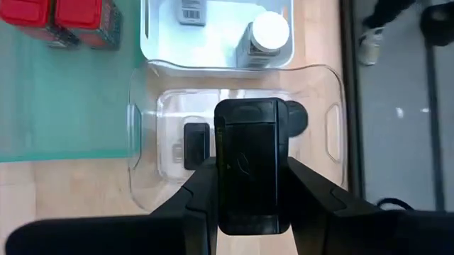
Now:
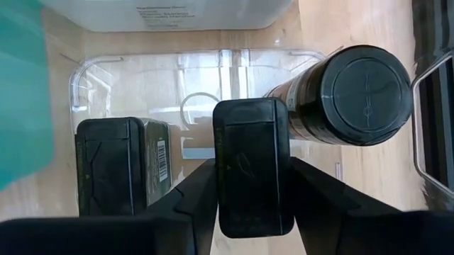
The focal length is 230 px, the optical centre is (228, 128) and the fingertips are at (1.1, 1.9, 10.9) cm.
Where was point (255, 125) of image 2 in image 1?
[256, 125]
